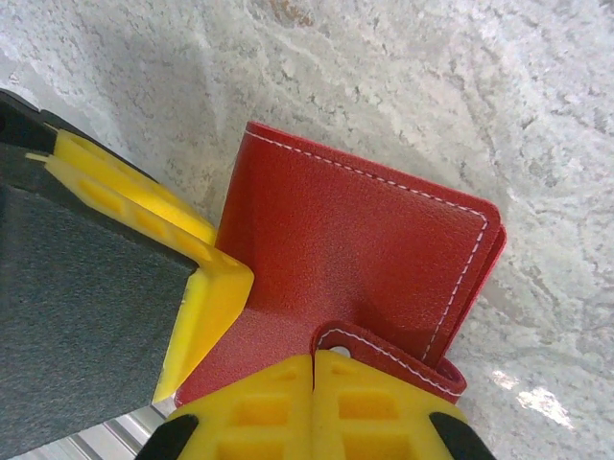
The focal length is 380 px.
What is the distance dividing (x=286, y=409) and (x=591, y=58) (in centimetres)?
10.0

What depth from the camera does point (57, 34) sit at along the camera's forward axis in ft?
0.506

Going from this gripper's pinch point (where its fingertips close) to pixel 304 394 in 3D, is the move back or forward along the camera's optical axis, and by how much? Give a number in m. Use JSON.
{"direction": "back", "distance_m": 0.023}

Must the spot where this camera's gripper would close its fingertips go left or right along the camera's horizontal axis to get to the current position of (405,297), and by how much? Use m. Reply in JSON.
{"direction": "right", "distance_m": 0.024}

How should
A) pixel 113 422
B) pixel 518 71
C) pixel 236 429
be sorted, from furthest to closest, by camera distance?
pixel 113 422 > pixel 518 71 > pixel 236 429

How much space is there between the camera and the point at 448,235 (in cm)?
9.2

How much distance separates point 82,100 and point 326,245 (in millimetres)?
125

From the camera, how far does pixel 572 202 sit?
90 millimetres

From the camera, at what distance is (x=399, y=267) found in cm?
9.8

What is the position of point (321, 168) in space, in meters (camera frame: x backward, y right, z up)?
(-0.102, 0.004, 0.017)

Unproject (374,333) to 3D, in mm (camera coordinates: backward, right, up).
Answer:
(-103, 18, -29)

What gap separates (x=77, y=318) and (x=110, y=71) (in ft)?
0.373

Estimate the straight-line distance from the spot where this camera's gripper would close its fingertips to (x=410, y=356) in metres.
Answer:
0.026

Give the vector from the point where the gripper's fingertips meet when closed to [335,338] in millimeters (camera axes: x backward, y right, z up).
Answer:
(-11, 6, 5)

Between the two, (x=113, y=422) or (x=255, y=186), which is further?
(x=113, y=422)

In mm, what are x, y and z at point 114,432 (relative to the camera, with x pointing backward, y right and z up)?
(-184, -96, -100)

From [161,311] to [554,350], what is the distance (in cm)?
9.8

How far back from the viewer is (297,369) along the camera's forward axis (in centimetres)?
8.1

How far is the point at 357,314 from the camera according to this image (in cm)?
10.4

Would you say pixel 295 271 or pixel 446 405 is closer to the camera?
pixel 446 405

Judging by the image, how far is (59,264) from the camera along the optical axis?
0.213 ft

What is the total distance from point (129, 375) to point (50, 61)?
148 millimetres

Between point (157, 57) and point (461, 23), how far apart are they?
0.102 meters

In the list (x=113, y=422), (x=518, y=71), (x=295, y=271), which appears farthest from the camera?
(x=113, y=422)

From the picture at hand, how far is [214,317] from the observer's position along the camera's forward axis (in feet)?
0.314

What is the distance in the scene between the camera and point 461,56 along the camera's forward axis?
95 mm

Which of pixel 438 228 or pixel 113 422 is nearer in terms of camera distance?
pixel 438 228
